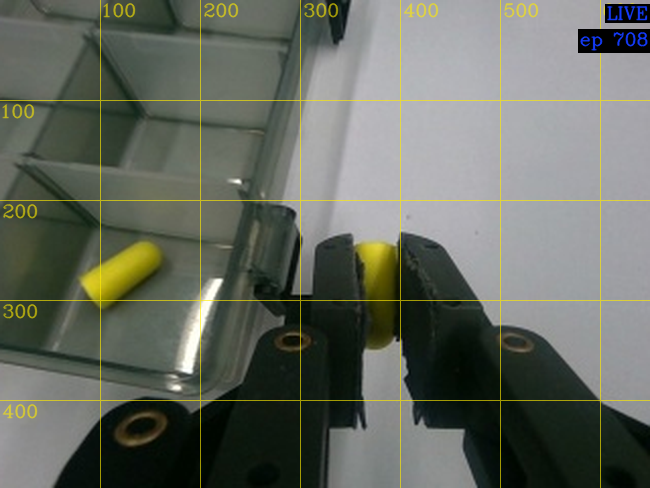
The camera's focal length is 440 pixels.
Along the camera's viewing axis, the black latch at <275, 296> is 12.3 cm out.
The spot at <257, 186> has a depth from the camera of 11.9 cm.
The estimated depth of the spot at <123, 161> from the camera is 16.8 cm.
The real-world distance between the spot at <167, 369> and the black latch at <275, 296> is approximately 4.7 cm.
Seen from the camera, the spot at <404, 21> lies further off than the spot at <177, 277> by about 4.4 cm.
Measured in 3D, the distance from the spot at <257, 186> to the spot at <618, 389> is 12.8 cm.
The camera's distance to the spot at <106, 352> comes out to 14.2 cm.
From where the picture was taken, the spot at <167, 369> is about 14.0 cm away.
